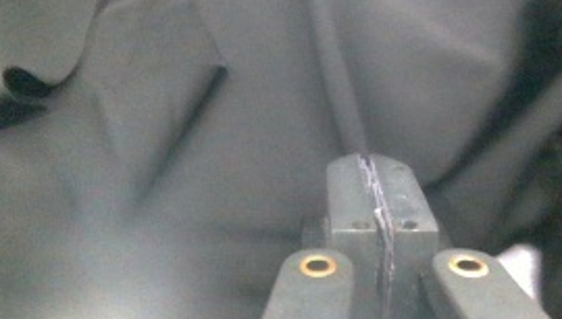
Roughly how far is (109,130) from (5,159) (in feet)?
0.081

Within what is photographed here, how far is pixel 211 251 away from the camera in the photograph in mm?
116

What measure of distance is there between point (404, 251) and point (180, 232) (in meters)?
0.064

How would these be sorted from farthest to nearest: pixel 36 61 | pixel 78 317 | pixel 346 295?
1. pixel 36 61
2. pixel 78 317
3. pixel 346 295

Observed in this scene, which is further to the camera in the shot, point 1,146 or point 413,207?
point 1,146

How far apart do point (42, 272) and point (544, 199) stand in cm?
12.2

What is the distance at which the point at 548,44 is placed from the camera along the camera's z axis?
0.402 ft

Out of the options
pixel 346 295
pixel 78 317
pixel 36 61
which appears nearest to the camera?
pixel 346 295

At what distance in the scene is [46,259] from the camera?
10.8 centimetres

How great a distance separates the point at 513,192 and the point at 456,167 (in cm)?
1.6

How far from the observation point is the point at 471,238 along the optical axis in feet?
0.352

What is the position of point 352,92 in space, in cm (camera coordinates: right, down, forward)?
(2.1, -1.9, 12.7)

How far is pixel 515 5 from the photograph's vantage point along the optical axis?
13.2 cm

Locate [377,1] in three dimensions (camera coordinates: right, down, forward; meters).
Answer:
(0.030, -0.049, 0.139)

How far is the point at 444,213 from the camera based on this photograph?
0.363 feet

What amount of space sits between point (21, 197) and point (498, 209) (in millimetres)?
116

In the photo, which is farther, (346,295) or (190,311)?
(190,311)

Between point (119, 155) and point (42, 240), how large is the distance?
0.085 ft

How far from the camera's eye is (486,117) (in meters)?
0.117

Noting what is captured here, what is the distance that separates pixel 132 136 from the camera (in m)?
0.121

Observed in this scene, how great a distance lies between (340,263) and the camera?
0.222ft

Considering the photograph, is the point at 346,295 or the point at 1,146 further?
the point at 1,146

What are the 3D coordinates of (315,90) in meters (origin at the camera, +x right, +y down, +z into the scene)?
(0.010, -0.020, 0.132)
